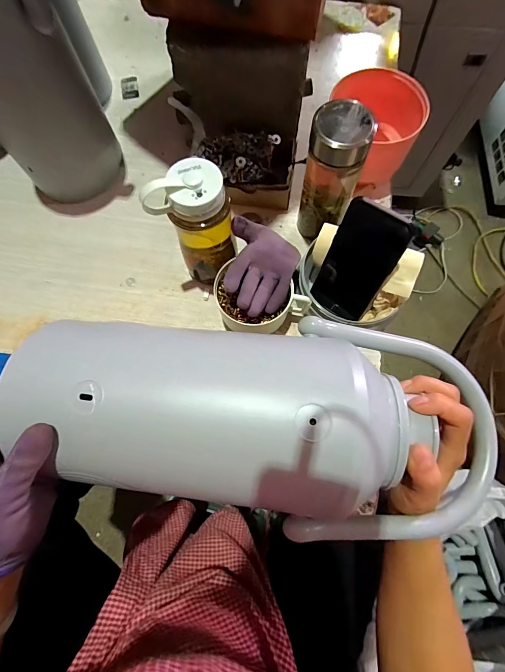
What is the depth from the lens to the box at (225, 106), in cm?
49.1
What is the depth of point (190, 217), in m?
0.41
